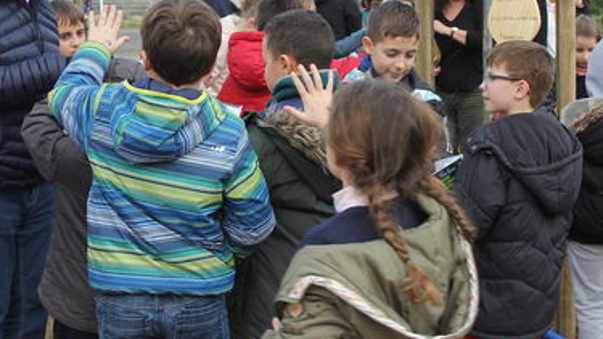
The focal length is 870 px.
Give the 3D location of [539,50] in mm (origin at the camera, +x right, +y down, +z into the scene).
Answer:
(875, -439, 3209)

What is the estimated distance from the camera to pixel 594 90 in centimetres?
400

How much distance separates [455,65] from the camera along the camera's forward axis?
541 cm

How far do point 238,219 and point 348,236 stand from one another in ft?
1.72

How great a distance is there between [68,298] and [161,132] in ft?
2.81

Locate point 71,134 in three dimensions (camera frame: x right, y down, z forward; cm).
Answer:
(-69, -11, 258)

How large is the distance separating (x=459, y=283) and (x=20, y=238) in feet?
5.65

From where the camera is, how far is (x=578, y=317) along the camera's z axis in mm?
4048

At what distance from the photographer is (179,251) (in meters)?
2.54

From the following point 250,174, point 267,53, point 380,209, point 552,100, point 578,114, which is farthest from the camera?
point 552,100

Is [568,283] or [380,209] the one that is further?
[568,283]

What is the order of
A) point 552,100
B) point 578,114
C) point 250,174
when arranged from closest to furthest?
1. point 250,174
2. point 578,114
3. point 552,100

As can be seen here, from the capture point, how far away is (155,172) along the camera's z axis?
247cm

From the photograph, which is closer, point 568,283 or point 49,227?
point 49,227

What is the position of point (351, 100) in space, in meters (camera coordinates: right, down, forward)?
(0.13, -0.18, 2.20)

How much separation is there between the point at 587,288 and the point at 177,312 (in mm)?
2179

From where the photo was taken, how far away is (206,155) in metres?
2.47

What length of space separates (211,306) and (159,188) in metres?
0.42

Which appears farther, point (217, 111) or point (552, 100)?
point (552, 100)

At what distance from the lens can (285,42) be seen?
303cm

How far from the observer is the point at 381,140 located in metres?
2.17

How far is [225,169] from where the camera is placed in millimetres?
2491

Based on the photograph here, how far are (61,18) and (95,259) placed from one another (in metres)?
1.76
